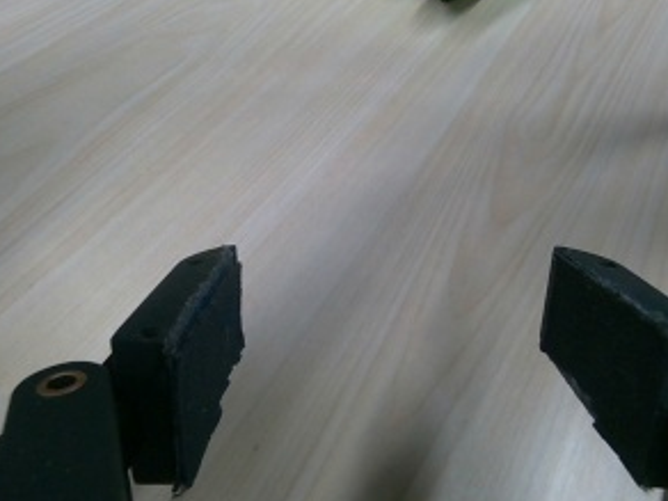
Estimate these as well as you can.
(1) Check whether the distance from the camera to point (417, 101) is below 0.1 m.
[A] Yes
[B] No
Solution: B
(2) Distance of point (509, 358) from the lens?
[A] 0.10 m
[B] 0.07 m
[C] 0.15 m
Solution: C
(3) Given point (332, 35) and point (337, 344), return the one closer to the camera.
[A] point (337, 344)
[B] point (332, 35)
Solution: A
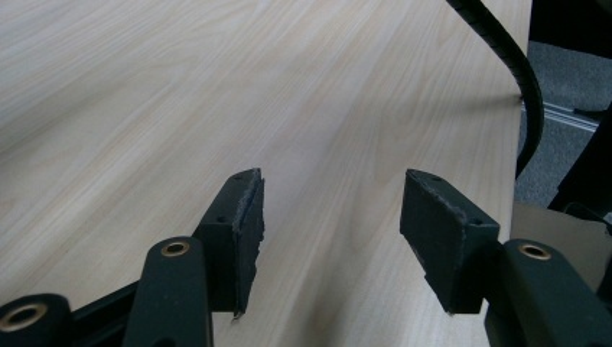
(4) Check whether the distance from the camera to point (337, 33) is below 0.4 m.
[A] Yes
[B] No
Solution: A
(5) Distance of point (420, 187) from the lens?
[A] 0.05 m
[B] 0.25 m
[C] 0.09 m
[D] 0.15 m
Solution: C
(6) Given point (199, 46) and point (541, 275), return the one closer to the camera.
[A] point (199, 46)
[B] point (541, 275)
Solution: B
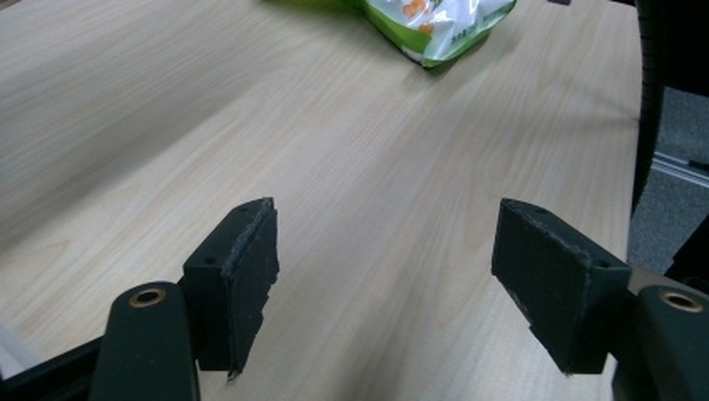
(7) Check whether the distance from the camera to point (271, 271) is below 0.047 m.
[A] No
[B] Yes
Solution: A
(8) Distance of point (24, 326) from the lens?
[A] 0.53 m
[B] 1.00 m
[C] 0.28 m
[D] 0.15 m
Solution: D
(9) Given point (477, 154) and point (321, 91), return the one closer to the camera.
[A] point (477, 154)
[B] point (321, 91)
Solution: A
